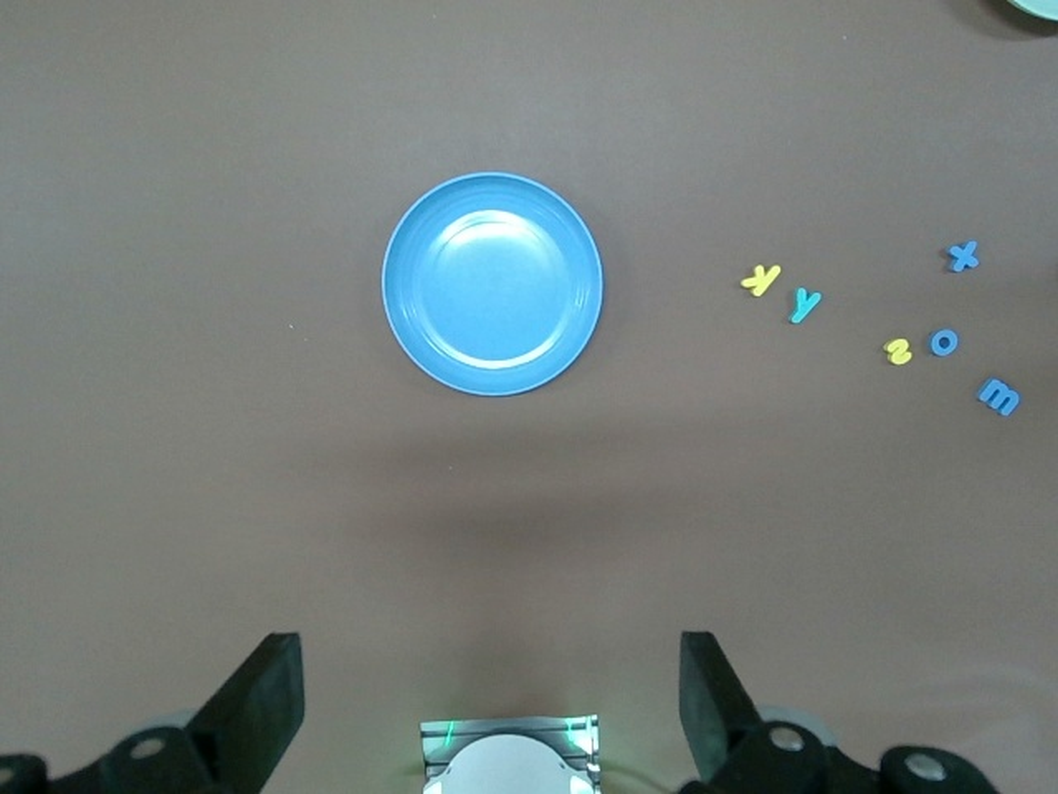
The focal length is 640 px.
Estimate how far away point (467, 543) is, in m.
0.65
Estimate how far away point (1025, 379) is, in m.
0.62
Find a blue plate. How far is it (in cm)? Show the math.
Location: (493, 285)
Opposite edges: (492, 172), (492, 396)
Size in pixels = 396 − 172 = 224 px
Actual size ≈ 19.8 cm
Depth = focal length × actual size / size in pixels = 640 × 19.8 / 224 = 56.6 cm
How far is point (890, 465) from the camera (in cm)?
63.7
